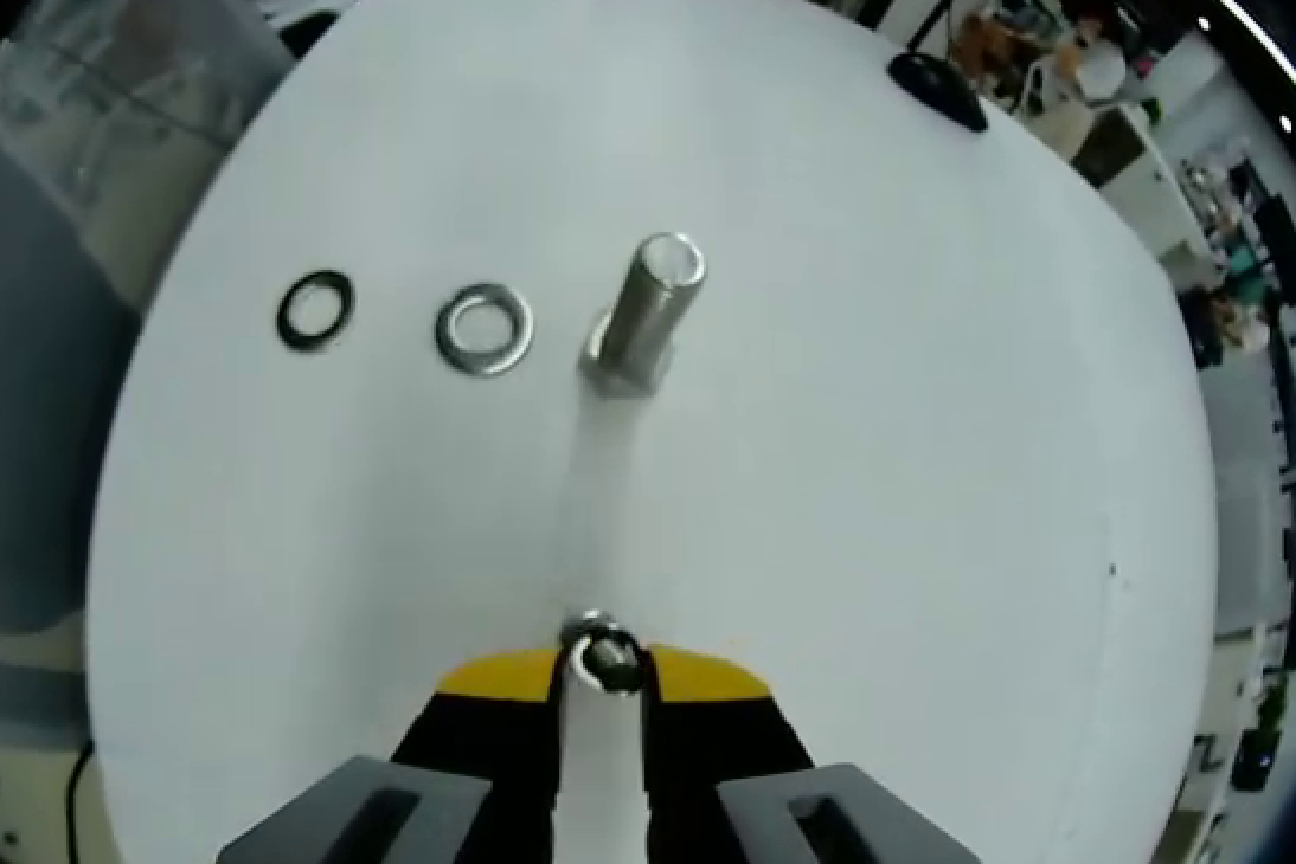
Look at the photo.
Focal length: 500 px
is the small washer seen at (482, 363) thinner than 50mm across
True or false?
true

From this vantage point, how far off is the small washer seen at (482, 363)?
16.9cm

